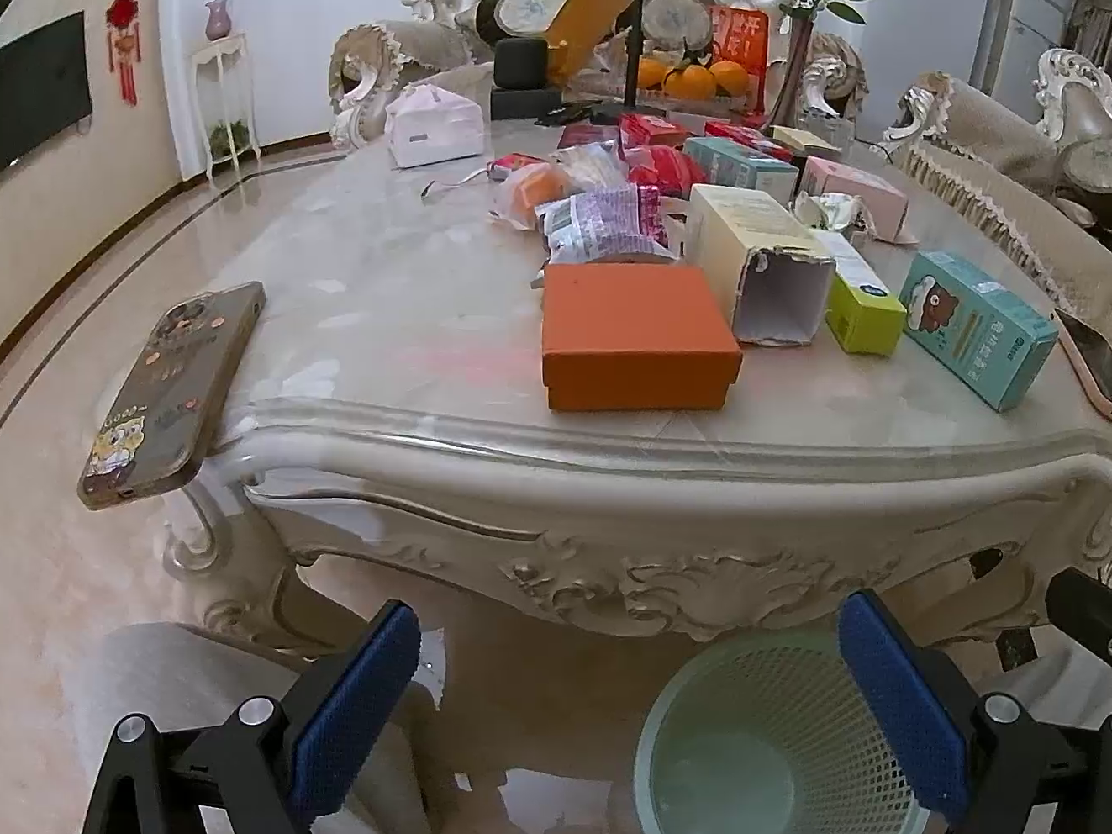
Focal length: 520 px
Please tell me the depth of the orange box @ (637,347) as seen from the camera. Around 17.6 cm.
Please tell me the depth of the torn-open cream carton as seen from the camera. Around 20.7 cm.
Please tell me the depth of the marble tabletop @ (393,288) as seen from the camera. Around 25.1 cm.
Please tell me the depth of the lime-green box @ (860,305) as seen from the camera. Around 21.9 cm.
Wider than 12 cm? I mean the orange box @ (637,347). No.
Please determine how far apart the marble tabletop and the orange box @ (637,347) are. Around 16.1 cm.
